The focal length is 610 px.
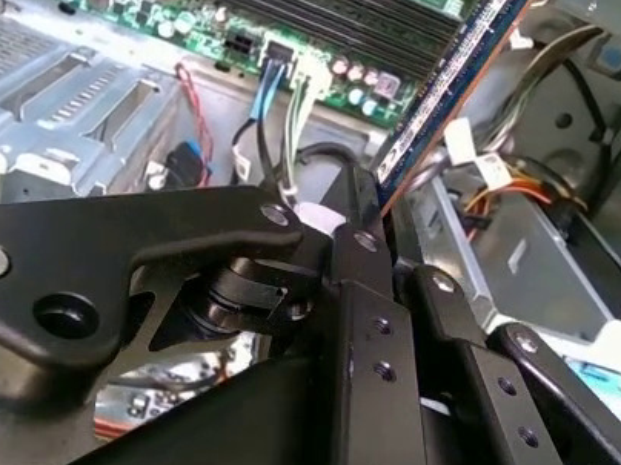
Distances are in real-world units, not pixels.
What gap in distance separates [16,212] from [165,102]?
238 mm

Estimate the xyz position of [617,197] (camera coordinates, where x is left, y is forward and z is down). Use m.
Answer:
(-0.182, 0.351, -0.021)

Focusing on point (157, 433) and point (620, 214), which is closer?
point (157, 433)

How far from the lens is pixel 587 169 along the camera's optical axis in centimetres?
36.4

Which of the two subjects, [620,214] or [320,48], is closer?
[320,48]

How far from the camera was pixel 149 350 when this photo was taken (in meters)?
0.102

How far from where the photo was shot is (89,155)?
22.7cm

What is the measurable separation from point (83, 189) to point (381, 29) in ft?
0.585

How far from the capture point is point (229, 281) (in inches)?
4.13

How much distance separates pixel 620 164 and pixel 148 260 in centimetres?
34.3

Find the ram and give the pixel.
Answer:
(474, 51)

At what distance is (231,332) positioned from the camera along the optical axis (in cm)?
11.0

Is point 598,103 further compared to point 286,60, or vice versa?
point 598,103

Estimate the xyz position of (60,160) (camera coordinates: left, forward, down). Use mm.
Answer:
(85, 210, -25)

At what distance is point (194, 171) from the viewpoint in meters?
0.321

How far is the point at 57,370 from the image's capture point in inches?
2.56

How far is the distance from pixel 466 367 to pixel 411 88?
10.23 inches

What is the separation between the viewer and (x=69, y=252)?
0.079m
